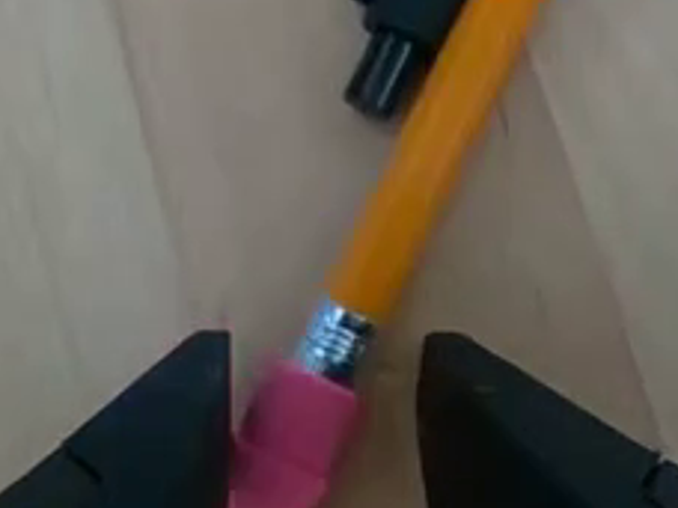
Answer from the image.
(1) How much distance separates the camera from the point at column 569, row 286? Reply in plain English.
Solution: Its depth is about 4.4 inches.
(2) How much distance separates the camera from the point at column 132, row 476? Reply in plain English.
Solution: Its depth is about 2.7 inches.
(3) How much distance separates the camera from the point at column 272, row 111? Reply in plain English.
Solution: Its depth is about 4.6 inches.
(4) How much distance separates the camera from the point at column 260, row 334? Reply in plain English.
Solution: Its depth is about 4.5 inches.
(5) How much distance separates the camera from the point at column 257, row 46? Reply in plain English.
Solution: Its depth is about 4.6 inches.
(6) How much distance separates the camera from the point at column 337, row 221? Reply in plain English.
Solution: Its depth is about 4.5 inches.
